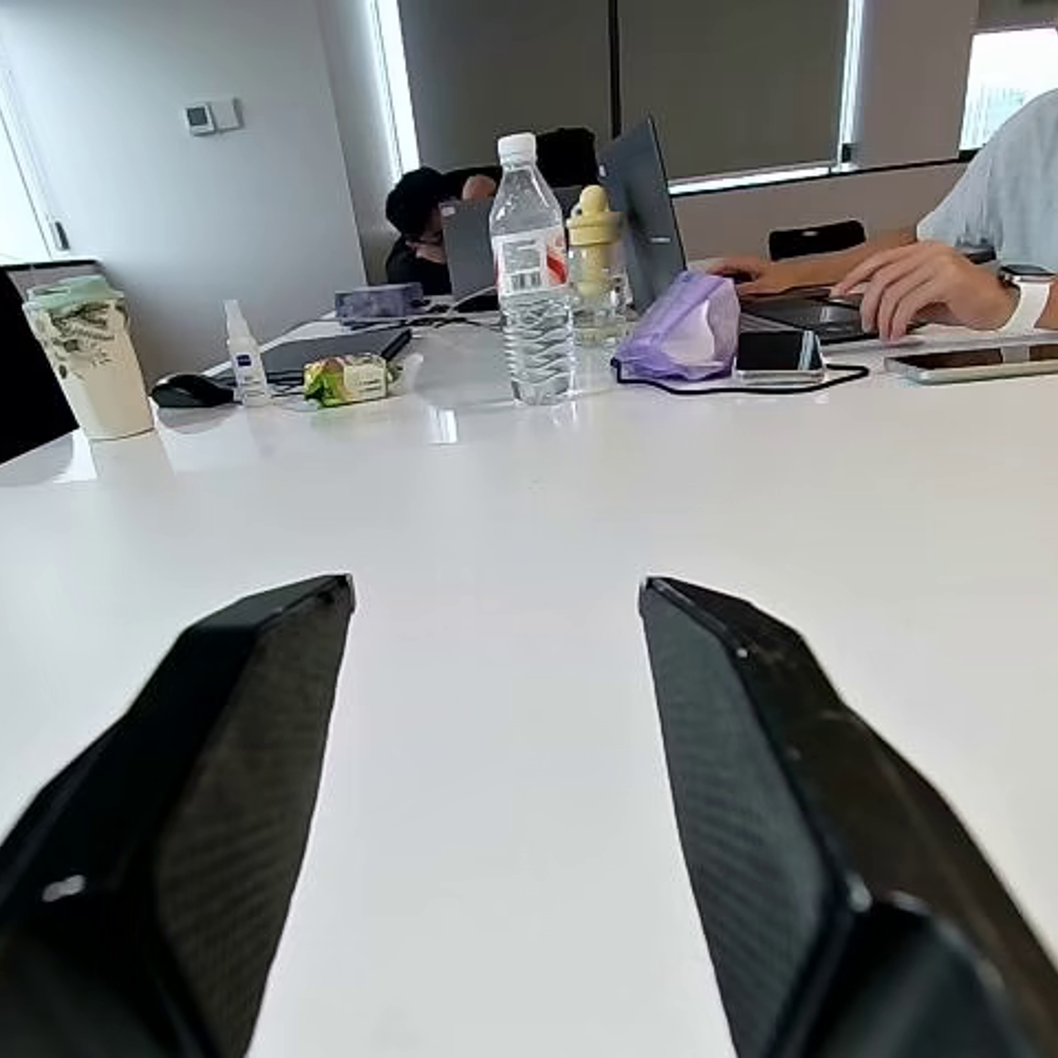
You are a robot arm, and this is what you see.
Seen in the photo, is the open laptop positioned left or right of the small spray bottle?
Answer:
Right
Hey, quick question: would the purple mask be too wide for the gripper if the fingers open to 8 centimetres?
Answer:
Yes
Along the horizontal axis of the image, is the paper cup left or right of the phone?
Answer:
Left
In the camera view, which way is the purple mask from the small spray bottle: left or right?
Answer:
Right
